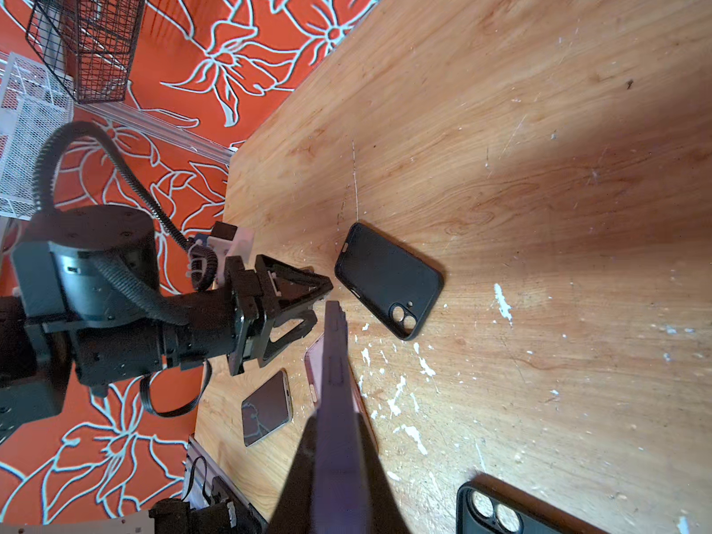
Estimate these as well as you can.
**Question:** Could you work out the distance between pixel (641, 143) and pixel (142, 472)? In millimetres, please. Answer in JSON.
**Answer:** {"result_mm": 978}

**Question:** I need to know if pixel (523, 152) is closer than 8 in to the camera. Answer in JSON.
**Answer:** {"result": false}

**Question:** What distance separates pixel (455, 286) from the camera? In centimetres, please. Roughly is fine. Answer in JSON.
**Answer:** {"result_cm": 28}

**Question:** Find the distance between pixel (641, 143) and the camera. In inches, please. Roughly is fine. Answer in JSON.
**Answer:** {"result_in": 8}

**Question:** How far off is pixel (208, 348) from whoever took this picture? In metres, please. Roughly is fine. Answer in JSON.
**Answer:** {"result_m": 0.24}

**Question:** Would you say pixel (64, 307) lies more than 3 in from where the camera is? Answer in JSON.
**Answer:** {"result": true}

